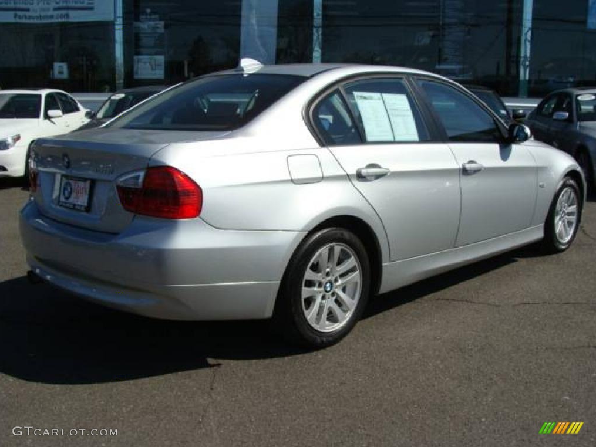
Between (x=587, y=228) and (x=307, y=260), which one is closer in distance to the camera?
(x=307, y=260)

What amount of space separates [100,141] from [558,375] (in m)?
2.77

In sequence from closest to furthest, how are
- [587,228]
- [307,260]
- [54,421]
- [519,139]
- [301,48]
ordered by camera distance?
[54,421]
[307,260]
[519,139]
[587,228]
[301,48]

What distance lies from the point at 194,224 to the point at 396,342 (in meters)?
1.51

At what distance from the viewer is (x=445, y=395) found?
11.0 feet

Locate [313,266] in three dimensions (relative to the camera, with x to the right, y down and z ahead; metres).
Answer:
(0.09, 0.24, 3.75)

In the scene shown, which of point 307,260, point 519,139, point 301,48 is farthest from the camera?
point 301,48

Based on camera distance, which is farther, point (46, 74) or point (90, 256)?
point (46, 74)

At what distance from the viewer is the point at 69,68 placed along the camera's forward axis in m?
17.4

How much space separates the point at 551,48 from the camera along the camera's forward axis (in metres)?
16.4

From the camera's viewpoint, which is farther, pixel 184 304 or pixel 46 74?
pixel 46 74

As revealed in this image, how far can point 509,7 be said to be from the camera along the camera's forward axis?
16373mm

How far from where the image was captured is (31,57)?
17591 mm

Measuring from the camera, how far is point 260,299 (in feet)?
11.4

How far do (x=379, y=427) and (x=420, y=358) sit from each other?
0.82 m

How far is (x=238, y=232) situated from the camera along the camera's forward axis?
336 centimetres

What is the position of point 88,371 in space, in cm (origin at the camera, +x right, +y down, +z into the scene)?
(-113, 80, 361)

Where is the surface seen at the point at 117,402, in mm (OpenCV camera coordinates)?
(-879, 872, 3276)

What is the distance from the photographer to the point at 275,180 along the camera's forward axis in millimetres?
3485

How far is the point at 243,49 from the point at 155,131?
13271 mm

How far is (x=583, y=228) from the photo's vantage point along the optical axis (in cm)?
724

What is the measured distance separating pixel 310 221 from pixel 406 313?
132 cm

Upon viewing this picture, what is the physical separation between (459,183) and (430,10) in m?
13.1
